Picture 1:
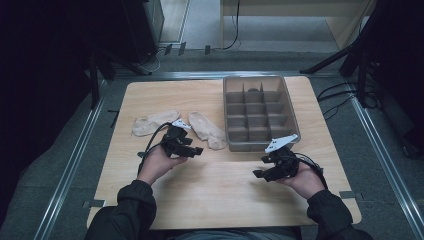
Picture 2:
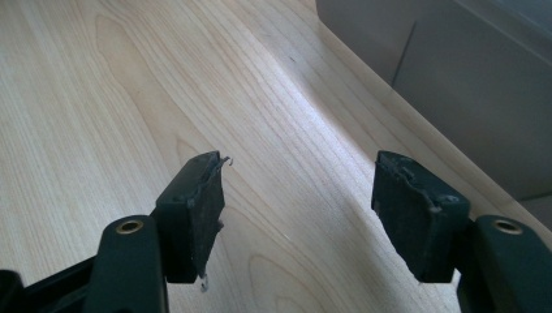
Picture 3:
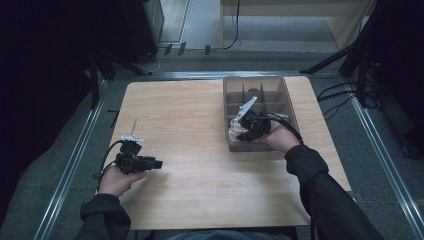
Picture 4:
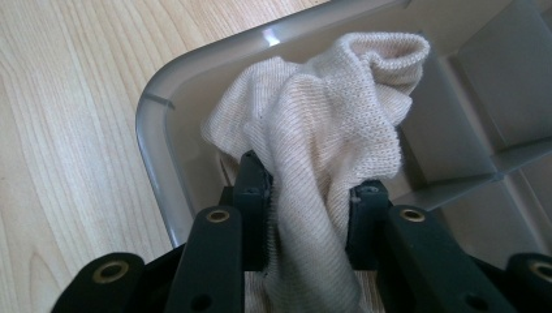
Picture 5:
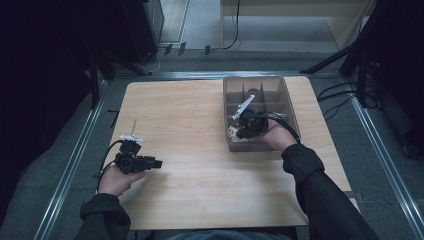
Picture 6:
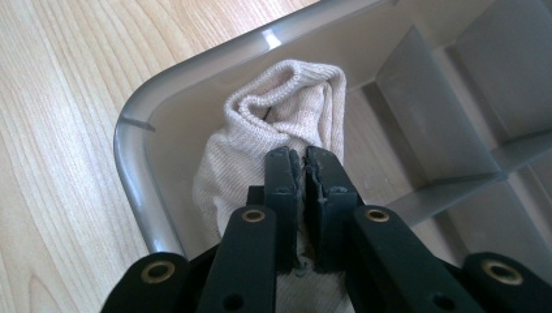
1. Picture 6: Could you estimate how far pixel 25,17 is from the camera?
Roughly 171 mm.
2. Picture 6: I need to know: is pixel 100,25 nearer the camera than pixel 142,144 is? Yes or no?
No.
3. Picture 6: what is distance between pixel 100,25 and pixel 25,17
Roughly 45 mm.
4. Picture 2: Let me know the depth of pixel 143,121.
Roughly 166 mm.
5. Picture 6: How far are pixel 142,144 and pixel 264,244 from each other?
Roughly 48 mm.
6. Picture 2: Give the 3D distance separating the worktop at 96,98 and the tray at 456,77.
Roughly 194 mm.
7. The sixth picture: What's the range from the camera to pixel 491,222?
Roughly 130 mm.
